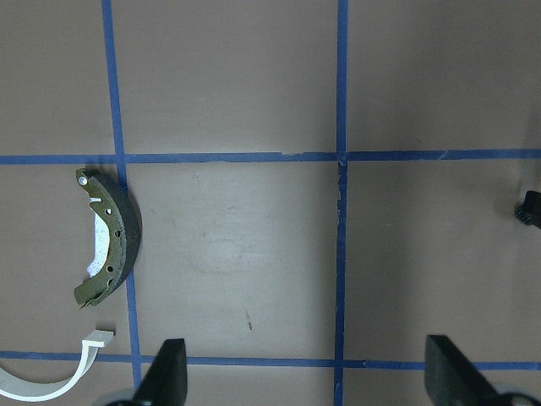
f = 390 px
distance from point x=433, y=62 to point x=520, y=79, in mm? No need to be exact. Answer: 82 mm
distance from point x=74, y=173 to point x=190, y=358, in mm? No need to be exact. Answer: 224 mm
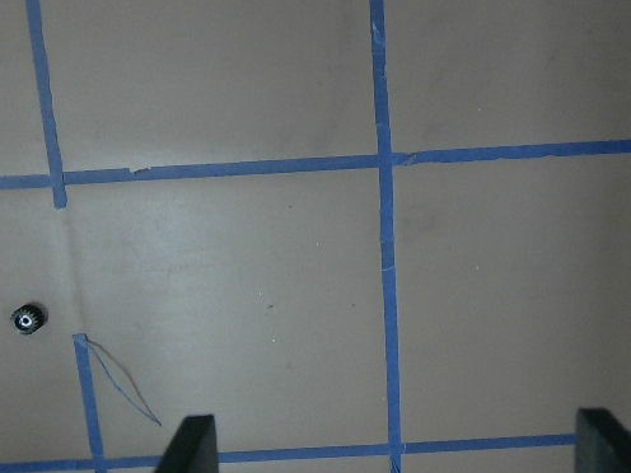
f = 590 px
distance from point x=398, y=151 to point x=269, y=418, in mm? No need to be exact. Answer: 242 mm
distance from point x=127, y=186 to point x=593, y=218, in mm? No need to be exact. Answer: 354 mm
